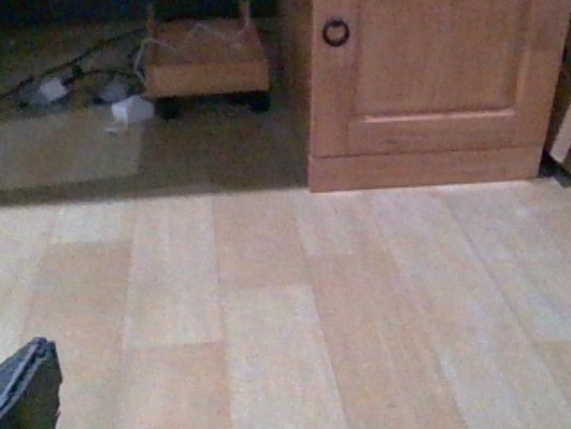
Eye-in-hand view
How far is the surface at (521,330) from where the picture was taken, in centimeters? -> 91.8 centimeters
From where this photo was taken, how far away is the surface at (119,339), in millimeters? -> 917 millimeters
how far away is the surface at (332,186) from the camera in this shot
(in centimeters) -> 123.0 centimeters
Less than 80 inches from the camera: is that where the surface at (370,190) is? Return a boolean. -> true
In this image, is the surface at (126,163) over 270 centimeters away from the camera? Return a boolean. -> false
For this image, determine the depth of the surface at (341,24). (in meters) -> 1.090 meters
